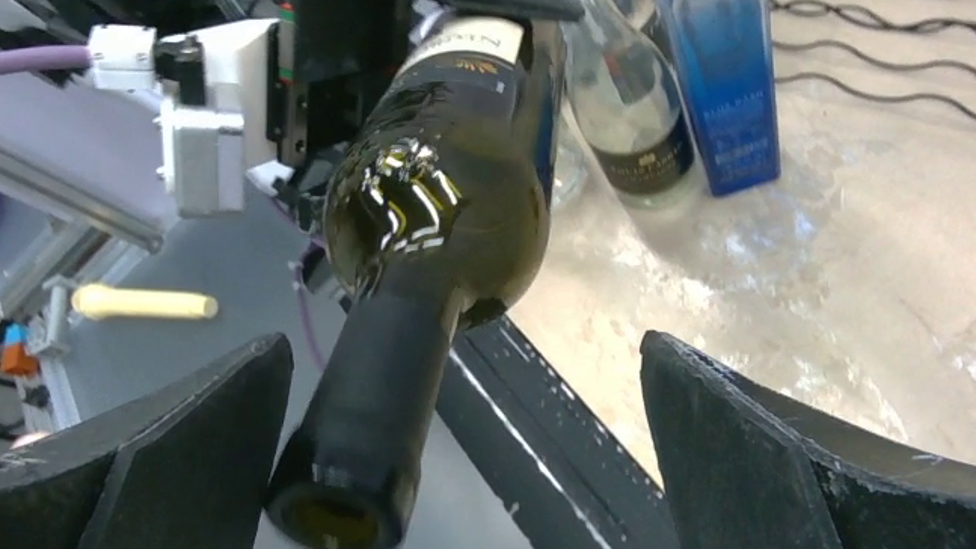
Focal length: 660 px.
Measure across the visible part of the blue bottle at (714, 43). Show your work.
Real span ≈ 6.4 cm
Endpoints: (671, 47), (770, 40)
Apparent span = √((770 − 671)² + (47 − 40)²) = 99 px
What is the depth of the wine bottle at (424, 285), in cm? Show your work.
Real span ≈ 5.4 cm
Endpoints: (333, 268), (511, 302)
Apparent span = √((511 − 333)² + (302 − 268)²) = 181 px
Distance = focal length × real span / apparent span = 660 × 5.4 / 181 = 19.7 cm
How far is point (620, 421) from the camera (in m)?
0.562
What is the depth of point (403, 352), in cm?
14.6
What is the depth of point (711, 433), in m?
0.107
